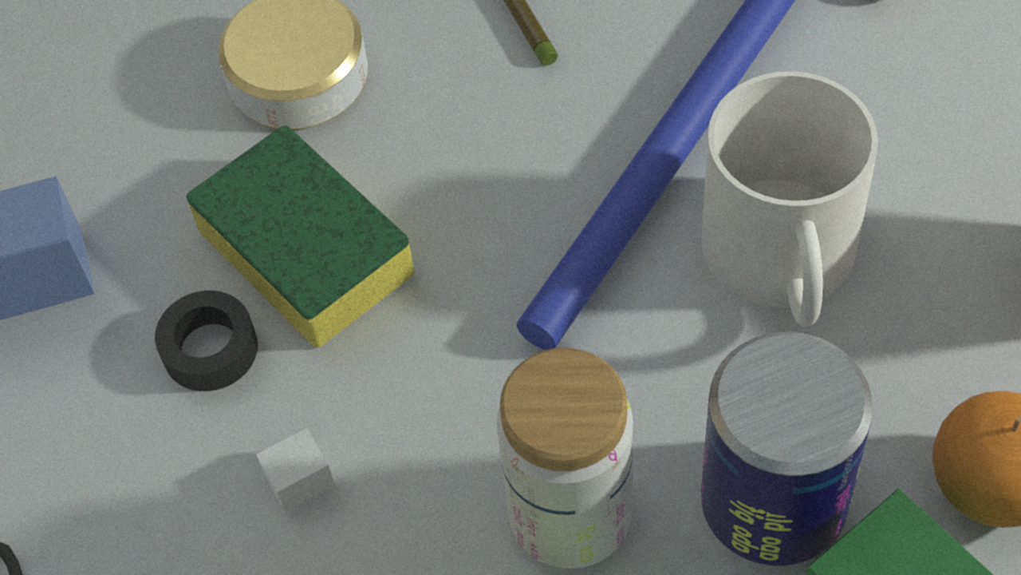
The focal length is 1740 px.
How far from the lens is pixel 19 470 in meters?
0.92

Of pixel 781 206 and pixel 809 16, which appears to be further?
pixel 809 16

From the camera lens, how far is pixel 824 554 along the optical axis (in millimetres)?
800

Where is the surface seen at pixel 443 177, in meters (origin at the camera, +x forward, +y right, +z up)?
(1.001, -0.039, 0.063)

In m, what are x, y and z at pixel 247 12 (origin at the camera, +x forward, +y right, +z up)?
(1.031, -0.156, 0.163)

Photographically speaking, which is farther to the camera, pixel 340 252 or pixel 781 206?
pixel 340 252

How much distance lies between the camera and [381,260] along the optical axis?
93.0cm

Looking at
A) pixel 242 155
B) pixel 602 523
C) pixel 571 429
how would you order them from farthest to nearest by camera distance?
1. pixel 242 155
2. pixel 602 523
3. pixel 571 429

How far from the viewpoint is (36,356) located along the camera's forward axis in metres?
0.95

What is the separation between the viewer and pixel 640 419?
0.91 meters

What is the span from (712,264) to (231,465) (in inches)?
11.04

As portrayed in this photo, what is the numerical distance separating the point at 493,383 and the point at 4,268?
26.9cm

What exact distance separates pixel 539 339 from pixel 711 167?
13.1 centimetres

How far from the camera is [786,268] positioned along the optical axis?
0.91m

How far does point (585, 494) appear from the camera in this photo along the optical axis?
79.3cm

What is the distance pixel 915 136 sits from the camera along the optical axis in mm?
998

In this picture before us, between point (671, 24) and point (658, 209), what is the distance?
0.14m
